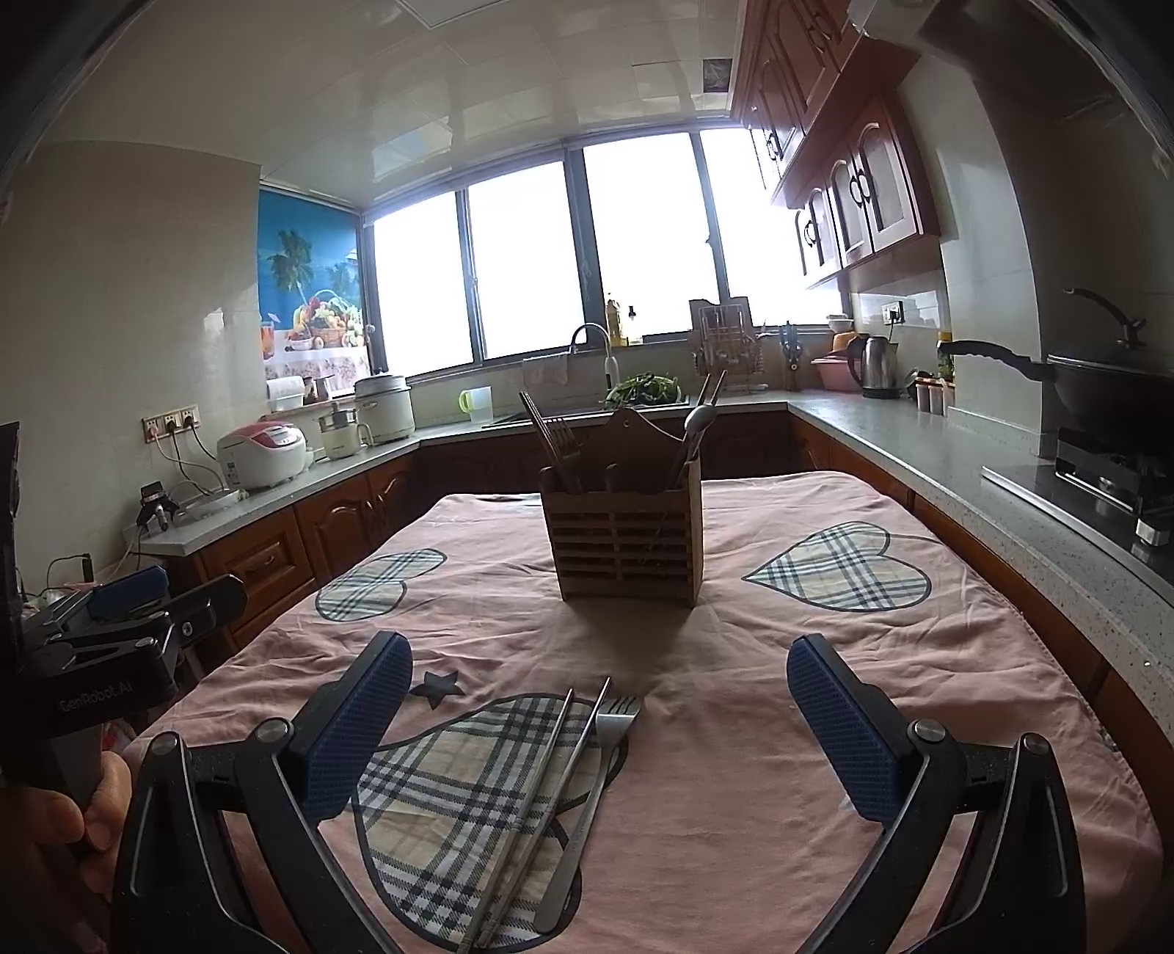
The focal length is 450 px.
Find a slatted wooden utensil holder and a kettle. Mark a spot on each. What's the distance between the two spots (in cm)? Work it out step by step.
Slatted wooden utensil holder: pixel (617, 544), depth ≈ 42.9 cm
Kettle: pixel (874, 352), depth ≈ 131.7 cm
Difference in the image plane ≈ 112.0 cm
Depth difference = 131.7 − 42.9 = 88.8 cm
Straight-line distance = √(difference in the image plane² + depth difference²) = √(112.0² + 88.8²) = 142.9 cm
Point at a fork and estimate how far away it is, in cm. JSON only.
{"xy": [613, 720], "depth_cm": 27.7}
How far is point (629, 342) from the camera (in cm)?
202.7
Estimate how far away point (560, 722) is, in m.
0.290
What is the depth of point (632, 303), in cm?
213.3
